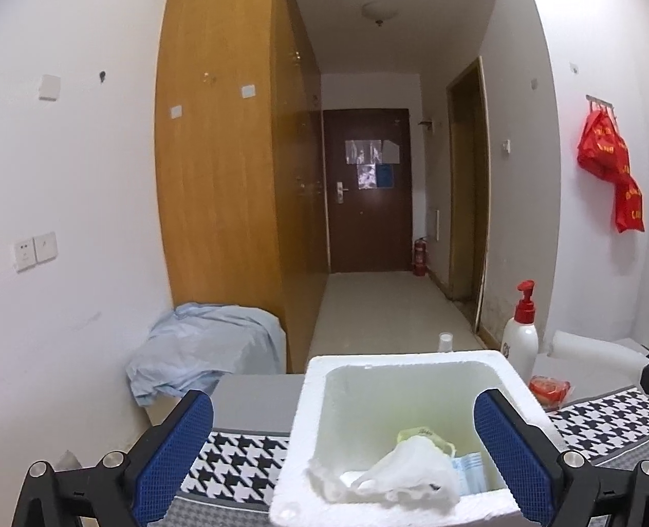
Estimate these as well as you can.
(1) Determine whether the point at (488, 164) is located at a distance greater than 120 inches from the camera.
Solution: No
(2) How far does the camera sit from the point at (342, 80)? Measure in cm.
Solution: 344.3 centimeters
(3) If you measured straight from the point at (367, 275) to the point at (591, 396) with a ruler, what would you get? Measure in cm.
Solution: 347.1 centimeters
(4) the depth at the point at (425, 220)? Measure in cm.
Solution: 371.8 centimeters
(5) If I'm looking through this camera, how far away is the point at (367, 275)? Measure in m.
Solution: 3.815 meters
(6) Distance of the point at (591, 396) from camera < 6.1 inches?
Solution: No
